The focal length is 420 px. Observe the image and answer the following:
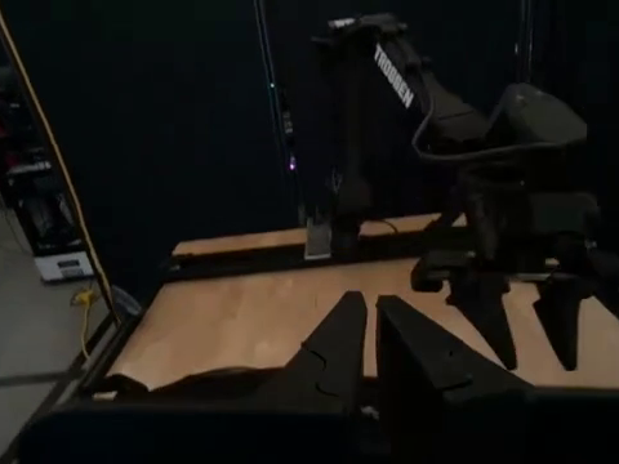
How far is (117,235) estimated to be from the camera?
61.93 inches

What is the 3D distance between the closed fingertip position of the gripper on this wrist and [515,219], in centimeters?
29.6

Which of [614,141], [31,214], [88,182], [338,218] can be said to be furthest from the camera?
[31,214]

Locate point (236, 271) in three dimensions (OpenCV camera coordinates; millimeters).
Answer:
(-138, 75, 803)

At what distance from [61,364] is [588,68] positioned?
2.443 meters

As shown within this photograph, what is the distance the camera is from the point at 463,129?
0.423 metres

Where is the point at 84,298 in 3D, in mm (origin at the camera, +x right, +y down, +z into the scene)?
(-1355, 401, 2544)

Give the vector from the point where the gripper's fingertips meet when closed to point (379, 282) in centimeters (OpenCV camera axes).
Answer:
(10.8, 6.8, 60.6)

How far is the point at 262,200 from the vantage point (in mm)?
1442

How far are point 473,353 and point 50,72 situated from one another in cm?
160.7

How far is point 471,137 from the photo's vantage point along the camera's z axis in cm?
41.3

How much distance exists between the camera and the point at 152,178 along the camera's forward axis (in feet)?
4.774

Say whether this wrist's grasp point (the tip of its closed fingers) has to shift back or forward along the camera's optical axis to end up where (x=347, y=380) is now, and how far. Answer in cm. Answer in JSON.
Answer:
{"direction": "back", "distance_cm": 4.9}

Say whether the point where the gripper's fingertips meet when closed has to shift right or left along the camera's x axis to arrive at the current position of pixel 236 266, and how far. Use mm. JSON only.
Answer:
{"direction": "left", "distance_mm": 154}

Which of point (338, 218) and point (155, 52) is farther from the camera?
point (155, 52)

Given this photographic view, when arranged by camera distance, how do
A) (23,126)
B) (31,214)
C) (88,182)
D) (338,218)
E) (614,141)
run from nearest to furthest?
(338,218)
(614,141)
(88,182)
(23,126)
(31,214)

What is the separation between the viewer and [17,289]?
2.809 m

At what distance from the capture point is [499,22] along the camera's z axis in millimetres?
1128

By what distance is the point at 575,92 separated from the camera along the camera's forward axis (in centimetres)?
112.5

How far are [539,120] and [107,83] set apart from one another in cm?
133.2

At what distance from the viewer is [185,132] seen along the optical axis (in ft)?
4.482

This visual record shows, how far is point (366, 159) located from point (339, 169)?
4.9 centimetres

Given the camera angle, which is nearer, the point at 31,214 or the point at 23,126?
the point at 23,126

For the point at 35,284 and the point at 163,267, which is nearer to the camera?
the point at 163,267

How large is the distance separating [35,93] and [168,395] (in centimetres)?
131.1

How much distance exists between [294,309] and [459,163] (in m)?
0.386

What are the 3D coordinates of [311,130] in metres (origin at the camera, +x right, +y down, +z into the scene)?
(0.008, -0.319, 1.323)
